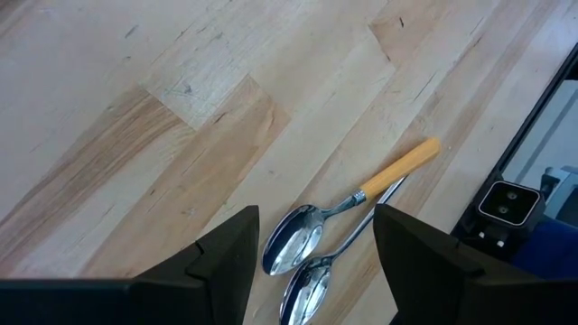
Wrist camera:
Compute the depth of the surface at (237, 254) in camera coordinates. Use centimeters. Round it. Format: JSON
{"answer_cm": 8}
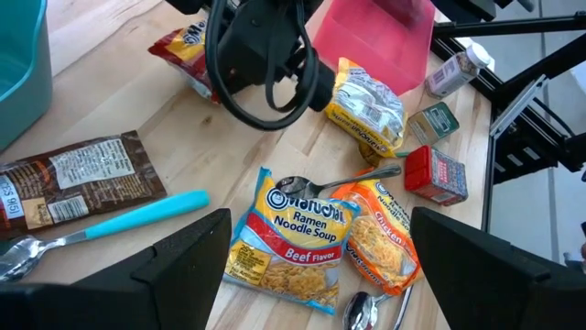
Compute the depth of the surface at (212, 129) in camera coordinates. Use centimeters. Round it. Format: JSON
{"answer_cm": 35}
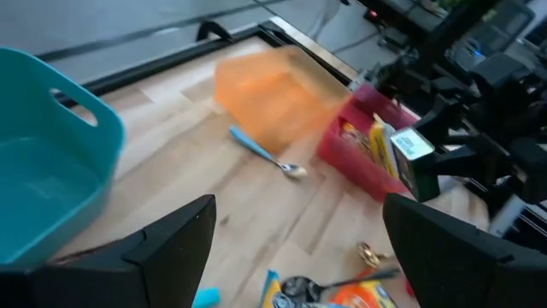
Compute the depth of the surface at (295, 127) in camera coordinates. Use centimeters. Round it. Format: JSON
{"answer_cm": 57}
